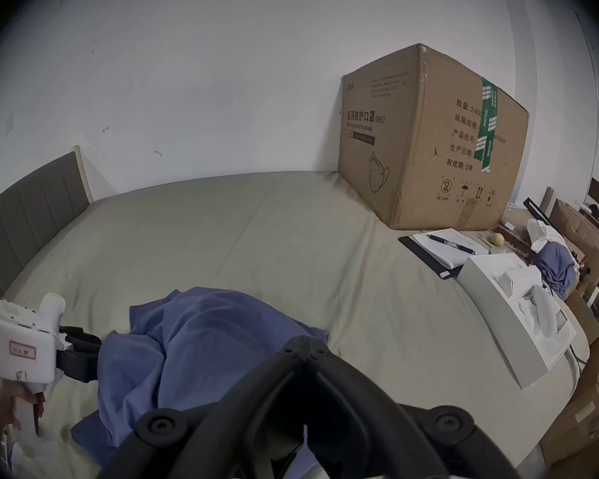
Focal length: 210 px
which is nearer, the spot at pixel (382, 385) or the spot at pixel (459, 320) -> the spot at pixel (382, 385)
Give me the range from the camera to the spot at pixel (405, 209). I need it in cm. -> 50.5 cm
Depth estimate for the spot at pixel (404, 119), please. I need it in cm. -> 41.6 cm
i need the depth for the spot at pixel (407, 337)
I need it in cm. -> 25.9 cm
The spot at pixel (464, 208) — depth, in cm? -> 51.2 cm
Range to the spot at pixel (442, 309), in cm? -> 29.6 cm
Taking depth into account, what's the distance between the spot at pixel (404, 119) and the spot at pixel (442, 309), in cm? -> 43.4 cm
